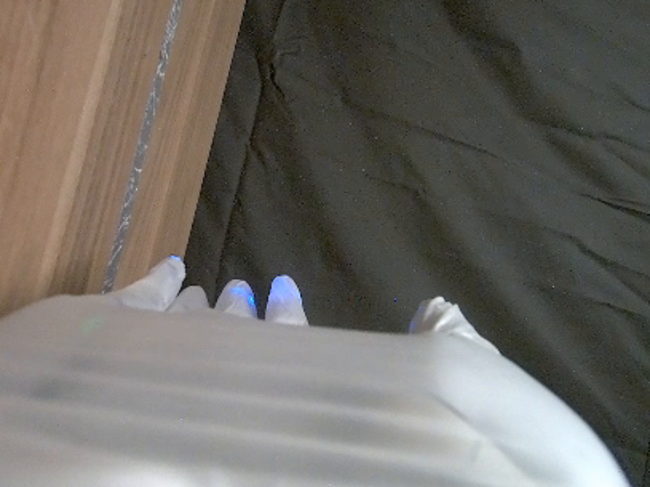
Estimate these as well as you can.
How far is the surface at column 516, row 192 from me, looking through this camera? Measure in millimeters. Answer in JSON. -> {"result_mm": 630}
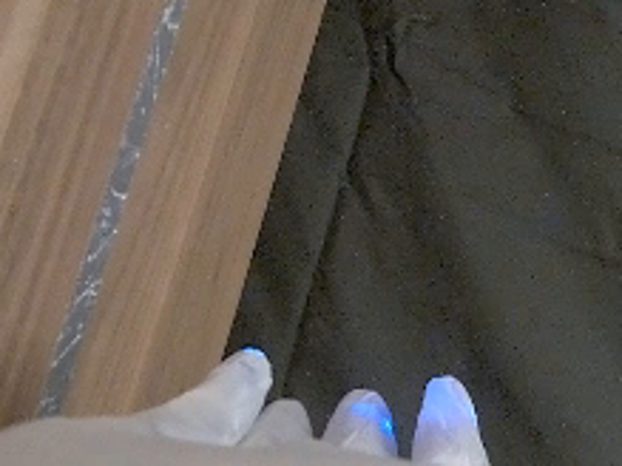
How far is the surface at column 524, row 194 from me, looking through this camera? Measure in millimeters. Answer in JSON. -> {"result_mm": 536}
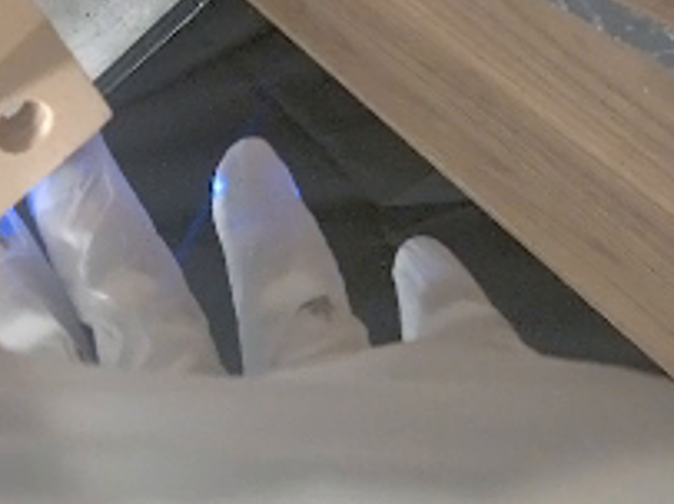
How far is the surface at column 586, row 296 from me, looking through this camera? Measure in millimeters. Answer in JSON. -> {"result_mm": 517}
